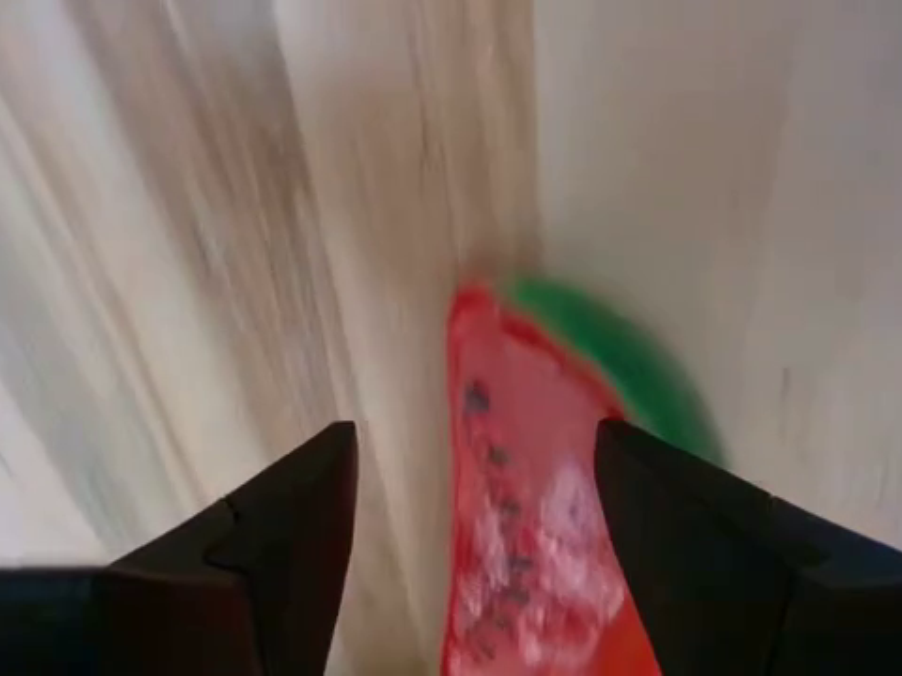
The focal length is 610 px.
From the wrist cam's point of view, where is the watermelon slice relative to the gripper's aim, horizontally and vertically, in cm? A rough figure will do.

right 2 centimetres, up 1 centimetre

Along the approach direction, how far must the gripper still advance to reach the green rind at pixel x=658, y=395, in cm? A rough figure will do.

3 centimetres

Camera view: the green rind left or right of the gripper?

right

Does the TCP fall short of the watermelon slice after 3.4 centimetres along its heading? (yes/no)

no

